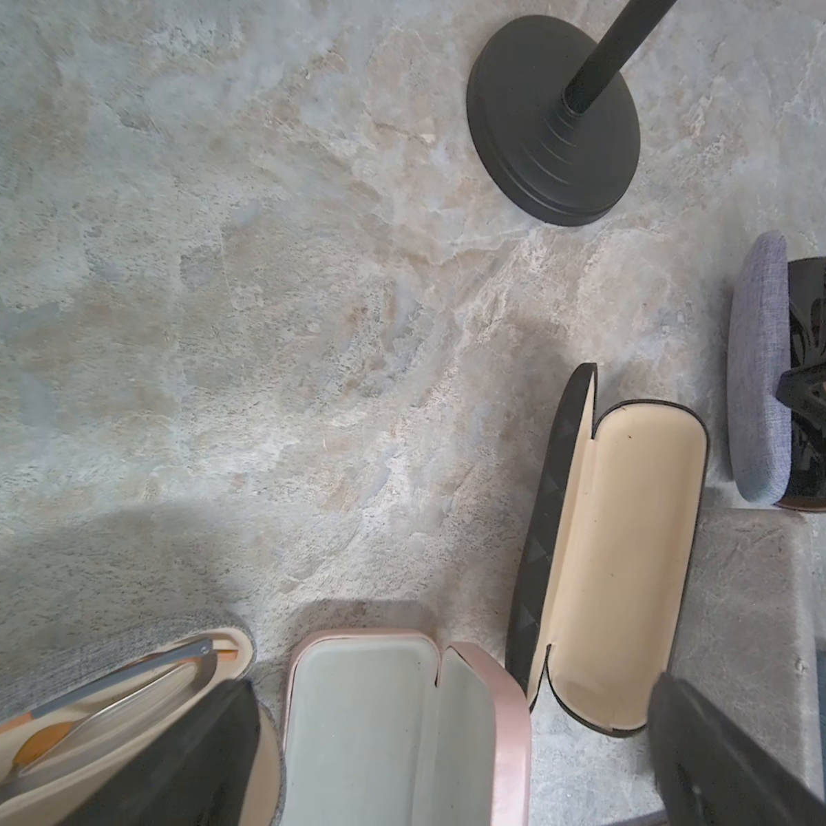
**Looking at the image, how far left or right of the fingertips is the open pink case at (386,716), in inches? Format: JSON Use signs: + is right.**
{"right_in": -1.2}

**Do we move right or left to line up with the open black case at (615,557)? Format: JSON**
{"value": "right"}

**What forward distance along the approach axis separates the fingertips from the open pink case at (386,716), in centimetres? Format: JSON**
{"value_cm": 7.2}

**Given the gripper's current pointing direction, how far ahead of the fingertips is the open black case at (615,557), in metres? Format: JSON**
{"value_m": 0.138}

